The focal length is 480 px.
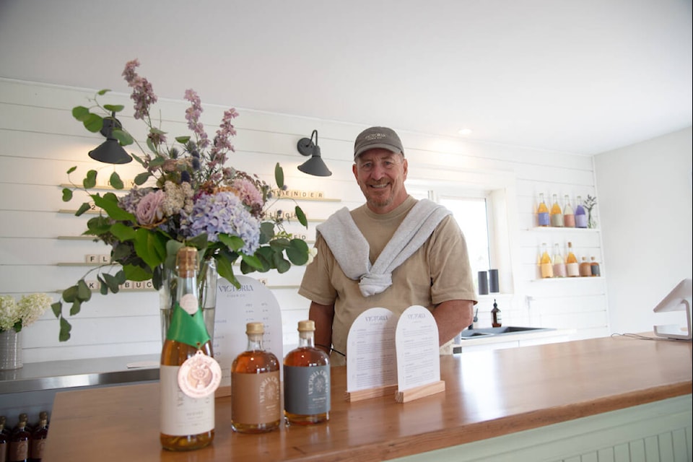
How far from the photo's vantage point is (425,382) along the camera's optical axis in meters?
1.04

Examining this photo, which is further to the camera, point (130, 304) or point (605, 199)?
point (605, 199)

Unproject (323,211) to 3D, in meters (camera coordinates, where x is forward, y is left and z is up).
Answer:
(3.71, 0.18, 0.15)

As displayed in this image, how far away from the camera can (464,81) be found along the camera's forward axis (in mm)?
3174

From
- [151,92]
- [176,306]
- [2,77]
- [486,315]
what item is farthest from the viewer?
[486,315]

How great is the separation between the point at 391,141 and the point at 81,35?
184cm

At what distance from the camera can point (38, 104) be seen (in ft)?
9.74

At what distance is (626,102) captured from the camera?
3.69 metres

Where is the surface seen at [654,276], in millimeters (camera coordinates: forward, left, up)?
(4473, -2853, -418)

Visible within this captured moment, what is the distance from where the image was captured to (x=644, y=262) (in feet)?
15.0

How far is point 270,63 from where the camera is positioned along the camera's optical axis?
2.84 meters

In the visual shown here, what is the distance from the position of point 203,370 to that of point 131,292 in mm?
2607

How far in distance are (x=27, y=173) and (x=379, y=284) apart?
2484mm

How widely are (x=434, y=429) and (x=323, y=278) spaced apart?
3.35 feet

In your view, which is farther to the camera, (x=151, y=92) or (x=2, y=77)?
(x=2, y=77)

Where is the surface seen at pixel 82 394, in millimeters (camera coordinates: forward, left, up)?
(1176, 643, -398)

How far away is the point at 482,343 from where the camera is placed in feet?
11.1

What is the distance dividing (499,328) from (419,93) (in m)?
2.09

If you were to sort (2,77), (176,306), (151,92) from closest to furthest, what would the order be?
(176,306)
(151,92)
(2,77)

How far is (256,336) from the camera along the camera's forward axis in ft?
2.67

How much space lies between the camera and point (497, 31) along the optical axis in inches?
101

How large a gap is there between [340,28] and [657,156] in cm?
354

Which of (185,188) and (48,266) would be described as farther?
(48,266)
